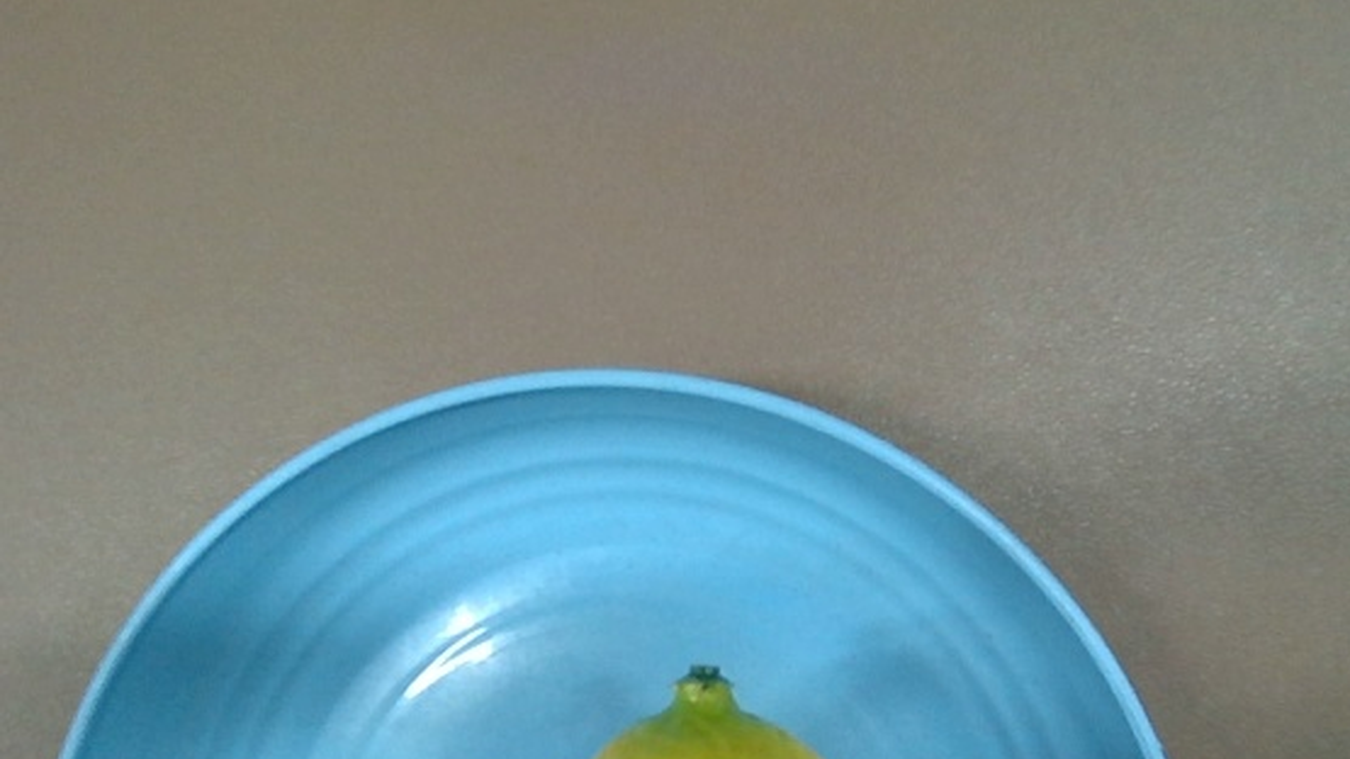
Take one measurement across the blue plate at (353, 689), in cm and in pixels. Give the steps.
Real size ≈ 17.5 cm
Edges: (70, 737), (1110, 658)
Apparent size = √((1110 - 70)² + (737 - 658)²) = 1043 px
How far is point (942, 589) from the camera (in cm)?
16.4
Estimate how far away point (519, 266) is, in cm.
18.3
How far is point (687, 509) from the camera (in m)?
0.170
